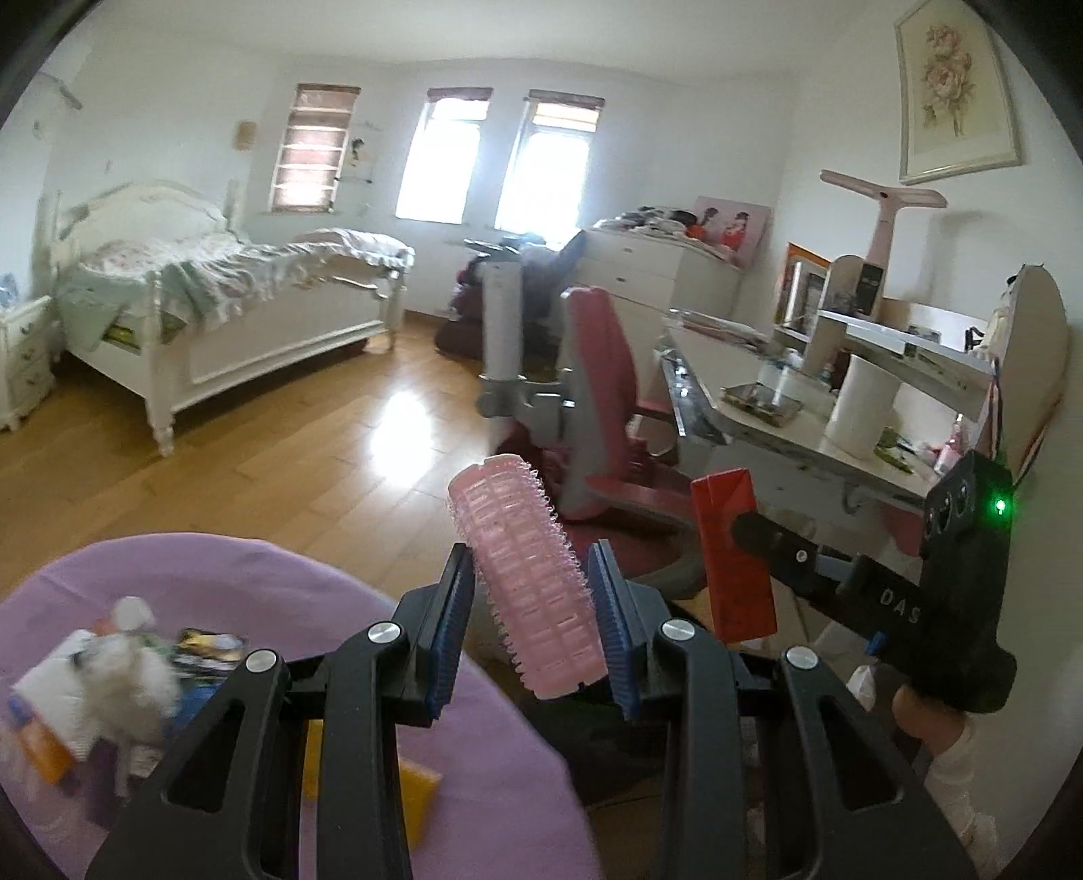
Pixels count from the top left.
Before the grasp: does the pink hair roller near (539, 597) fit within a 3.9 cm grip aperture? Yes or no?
yes
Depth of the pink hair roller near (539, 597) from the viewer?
10.6 cm
